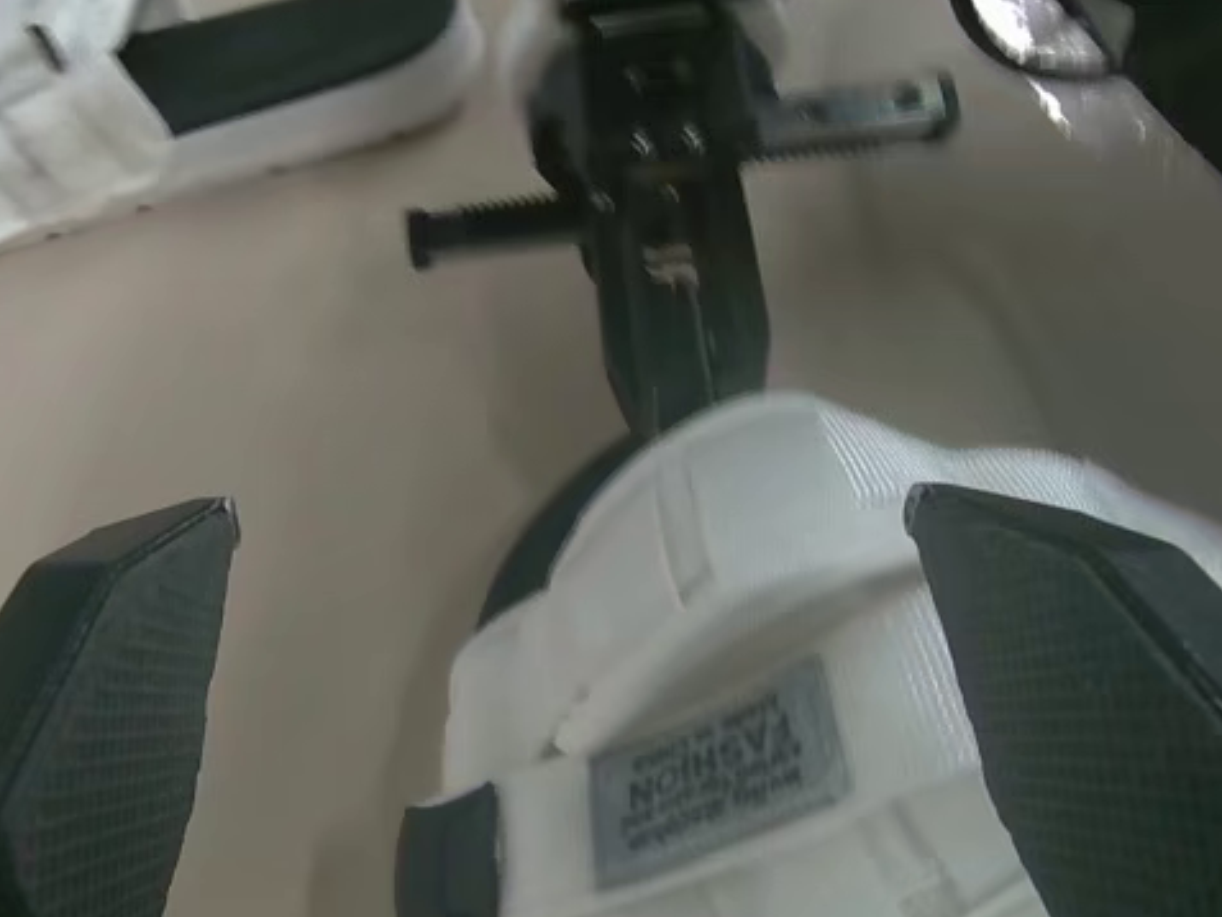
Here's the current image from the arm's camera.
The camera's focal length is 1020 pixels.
- object width the grey label (millimeters): 17
- the grey label @ <757, 764> → the black footbed @ <221, 67> length (millimeters): 303
